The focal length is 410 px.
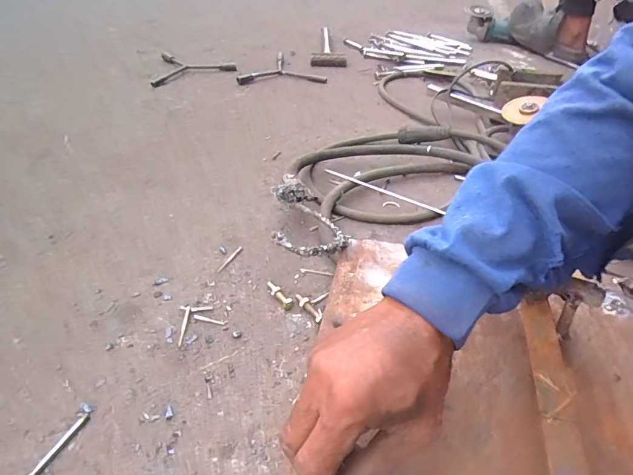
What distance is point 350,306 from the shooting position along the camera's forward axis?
0.404 m

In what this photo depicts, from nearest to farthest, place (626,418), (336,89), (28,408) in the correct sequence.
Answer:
(626,418) → (28,408) → (336,89)

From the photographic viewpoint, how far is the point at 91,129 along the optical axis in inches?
31.28

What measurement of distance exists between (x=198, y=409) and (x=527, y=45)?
1.337 metres

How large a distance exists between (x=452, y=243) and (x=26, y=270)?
49.0 centimetres

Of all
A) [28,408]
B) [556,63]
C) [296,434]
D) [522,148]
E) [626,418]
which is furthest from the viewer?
[556,63]

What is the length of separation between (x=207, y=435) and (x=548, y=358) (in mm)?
280

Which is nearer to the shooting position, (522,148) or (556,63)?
(522,148)

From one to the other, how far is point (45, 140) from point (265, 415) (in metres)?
0.679

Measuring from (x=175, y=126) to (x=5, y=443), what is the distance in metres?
0.601

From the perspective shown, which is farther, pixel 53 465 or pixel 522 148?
pixel 53 465

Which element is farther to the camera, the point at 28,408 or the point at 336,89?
the point at 336,89

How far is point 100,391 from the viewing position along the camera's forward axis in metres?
0.372

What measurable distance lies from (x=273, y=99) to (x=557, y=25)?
87.5 centimetres

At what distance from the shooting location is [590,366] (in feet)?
1.170

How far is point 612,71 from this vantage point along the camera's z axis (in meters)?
0.247

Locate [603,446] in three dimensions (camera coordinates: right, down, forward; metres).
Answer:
(0.213, 0.156, 0.308)

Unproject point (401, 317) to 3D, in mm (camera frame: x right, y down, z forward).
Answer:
(52, 49, 251)

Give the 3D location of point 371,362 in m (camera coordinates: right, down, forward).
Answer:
(0.031, 0.069, 0.231)

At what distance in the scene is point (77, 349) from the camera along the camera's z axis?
40.6 cm

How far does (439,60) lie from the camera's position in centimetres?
112.0

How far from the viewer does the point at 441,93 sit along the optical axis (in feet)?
2.734

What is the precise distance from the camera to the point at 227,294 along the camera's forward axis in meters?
0.466
